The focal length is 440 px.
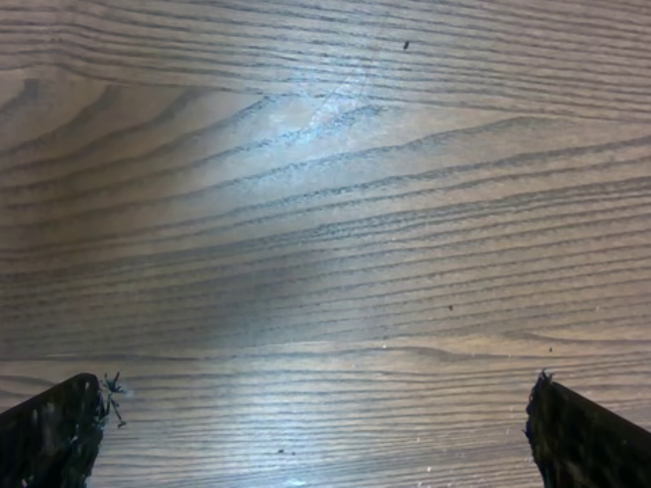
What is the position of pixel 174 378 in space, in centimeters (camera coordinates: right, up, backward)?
(-7.4, -6.6, -21.4)

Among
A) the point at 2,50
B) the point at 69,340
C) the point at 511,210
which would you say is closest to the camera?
the point at 2,50

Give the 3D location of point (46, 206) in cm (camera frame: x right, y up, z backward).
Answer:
(-11.9, 1.6, -18.6)

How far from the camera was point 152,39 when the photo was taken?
0.182 metres

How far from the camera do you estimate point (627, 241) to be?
0.259 m

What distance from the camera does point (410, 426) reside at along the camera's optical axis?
0.823 ft

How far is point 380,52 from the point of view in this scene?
204mm

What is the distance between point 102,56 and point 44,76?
0.96 inches

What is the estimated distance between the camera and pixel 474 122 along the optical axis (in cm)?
22.2

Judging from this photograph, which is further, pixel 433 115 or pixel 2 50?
pixel 433 115

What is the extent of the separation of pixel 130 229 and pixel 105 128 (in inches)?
1.75

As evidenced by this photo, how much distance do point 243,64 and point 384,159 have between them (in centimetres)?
7.8

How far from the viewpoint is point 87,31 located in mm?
176

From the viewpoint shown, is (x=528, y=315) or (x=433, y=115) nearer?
(x=433, y=115)

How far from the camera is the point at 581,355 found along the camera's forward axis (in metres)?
0.269

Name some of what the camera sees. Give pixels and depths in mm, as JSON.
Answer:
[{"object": "pale sheen", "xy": [334, 122], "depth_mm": 206}]

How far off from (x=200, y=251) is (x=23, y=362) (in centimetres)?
9.3

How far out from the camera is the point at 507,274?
0.245 metres
